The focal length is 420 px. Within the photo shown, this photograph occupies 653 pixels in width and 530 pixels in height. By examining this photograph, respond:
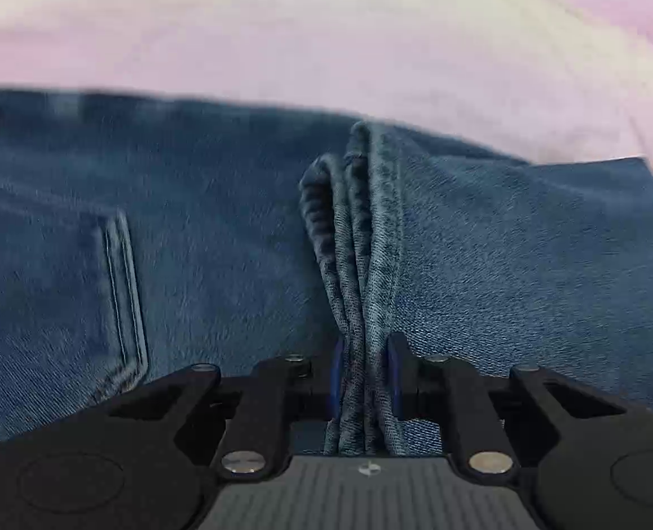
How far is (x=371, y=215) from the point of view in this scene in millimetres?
168

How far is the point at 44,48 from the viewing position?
0.219 meters

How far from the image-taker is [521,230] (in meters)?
0.207

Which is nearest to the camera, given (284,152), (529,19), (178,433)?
(178,433)

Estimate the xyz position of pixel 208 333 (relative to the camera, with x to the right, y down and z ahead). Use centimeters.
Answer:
(-4.6, 2.7, 15.8)

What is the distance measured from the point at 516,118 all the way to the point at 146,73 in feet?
0.927

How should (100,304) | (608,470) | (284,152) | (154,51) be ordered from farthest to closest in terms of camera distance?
(154,51)
(284,152)
(100,304)
(608,470)

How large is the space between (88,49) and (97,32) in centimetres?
2.0

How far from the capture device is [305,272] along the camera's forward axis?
0.172 meters

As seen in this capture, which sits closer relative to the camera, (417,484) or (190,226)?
(417,484)

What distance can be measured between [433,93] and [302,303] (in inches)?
8.21

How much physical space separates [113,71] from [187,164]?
0.112 meters

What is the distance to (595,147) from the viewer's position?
1.051ft

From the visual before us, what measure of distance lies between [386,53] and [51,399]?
1.032 ft

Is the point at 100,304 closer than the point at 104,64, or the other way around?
the point at 100,304

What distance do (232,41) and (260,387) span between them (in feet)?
0.839

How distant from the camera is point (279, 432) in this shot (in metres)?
0.073

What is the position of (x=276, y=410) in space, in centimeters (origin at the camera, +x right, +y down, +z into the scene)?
(-1.0, 2.9, 8.0)

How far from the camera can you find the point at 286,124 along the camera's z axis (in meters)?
0.203

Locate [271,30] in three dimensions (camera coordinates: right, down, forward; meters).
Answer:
(-0.045, -0.173, 0.276)

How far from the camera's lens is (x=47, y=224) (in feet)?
0.527

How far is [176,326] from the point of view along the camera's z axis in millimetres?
157

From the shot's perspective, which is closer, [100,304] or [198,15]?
[100,304]
